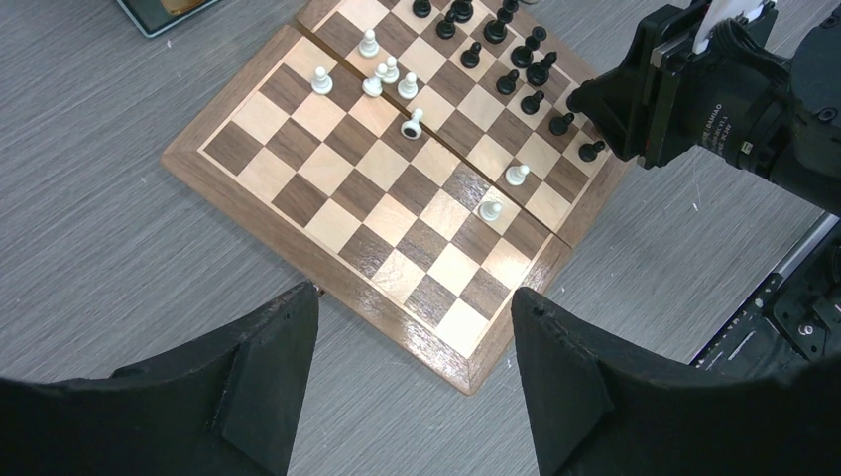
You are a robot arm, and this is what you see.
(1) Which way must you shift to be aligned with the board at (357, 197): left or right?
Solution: left
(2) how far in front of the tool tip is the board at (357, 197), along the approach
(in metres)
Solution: 0.150 metres
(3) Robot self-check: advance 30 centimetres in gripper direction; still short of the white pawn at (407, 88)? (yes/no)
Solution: no
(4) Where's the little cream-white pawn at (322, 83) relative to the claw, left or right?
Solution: left
